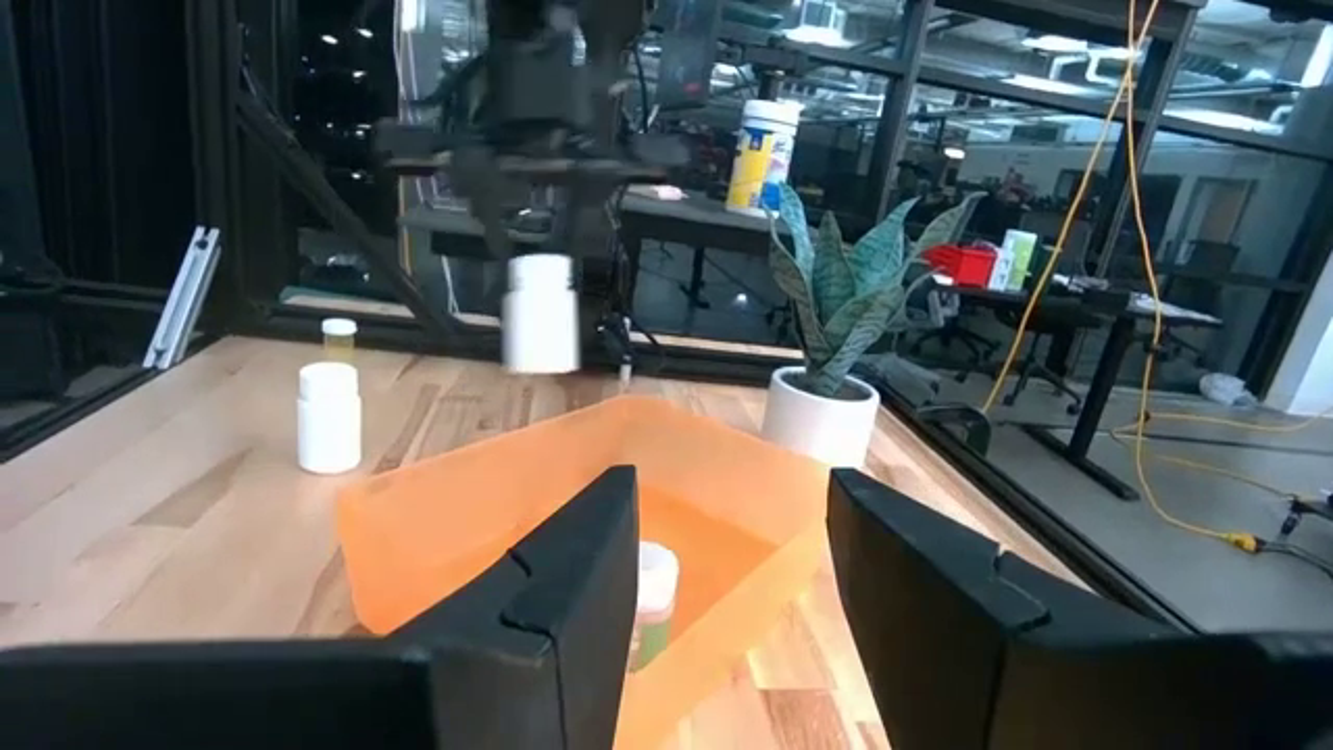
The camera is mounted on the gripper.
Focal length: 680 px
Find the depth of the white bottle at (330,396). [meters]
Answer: around 0.448 meters
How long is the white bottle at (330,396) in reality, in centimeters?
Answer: around 7.6 centimeters
